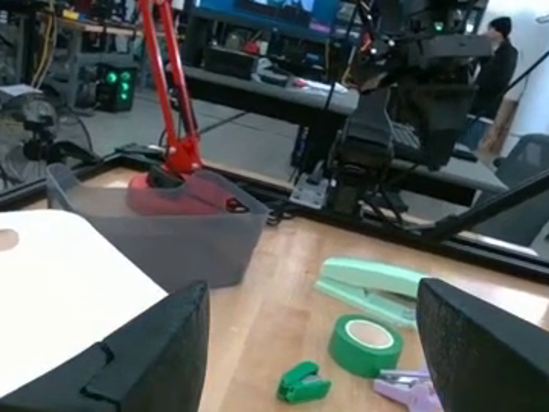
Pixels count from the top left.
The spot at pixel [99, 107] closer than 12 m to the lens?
Yes.

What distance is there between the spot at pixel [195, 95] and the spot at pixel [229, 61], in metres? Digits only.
0.108

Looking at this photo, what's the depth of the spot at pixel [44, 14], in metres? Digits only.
4.293

